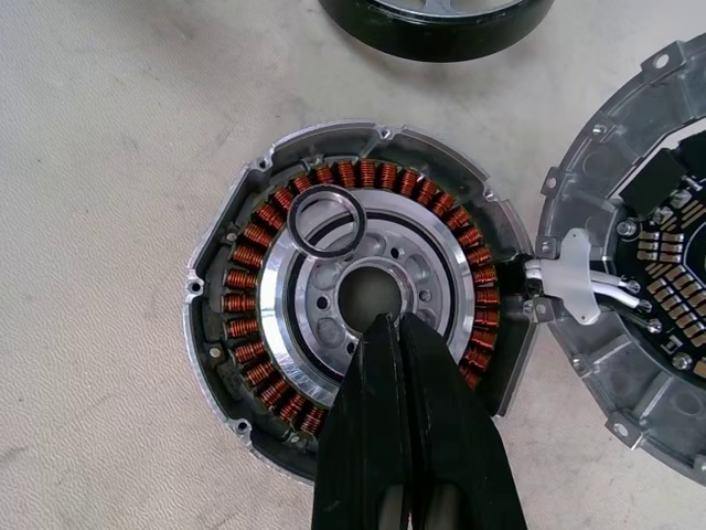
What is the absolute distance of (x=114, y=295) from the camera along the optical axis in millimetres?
118

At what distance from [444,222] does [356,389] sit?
6.5 centimetres

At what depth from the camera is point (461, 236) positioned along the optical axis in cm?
12.3

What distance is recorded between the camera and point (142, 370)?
4.63 inches

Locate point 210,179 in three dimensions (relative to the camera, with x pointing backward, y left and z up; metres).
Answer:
(-0.129, 0.041, 0.024)

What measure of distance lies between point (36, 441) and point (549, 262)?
14.0cm

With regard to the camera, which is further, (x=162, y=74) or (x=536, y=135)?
(x=536, y=135)

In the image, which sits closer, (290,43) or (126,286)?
(126,286)

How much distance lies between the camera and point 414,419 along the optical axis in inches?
2.68

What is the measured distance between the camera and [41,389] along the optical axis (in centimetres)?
11.1

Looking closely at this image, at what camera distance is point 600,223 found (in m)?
0.105

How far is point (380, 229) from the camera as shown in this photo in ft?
0.381

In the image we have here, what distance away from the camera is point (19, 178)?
11.6cm

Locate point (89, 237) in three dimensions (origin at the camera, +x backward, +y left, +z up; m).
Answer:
(-0.118, 0.071, 0.006)

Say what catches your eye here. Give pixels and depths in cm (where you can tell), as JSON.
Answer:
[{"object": "small thin black ring", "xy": [328, 222]}, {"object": "motor housing", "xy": [237, 332], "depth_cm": 10.7}]

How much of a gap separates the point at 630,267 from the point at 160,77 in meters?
0.137

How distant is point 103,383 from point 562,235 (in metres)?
0.127
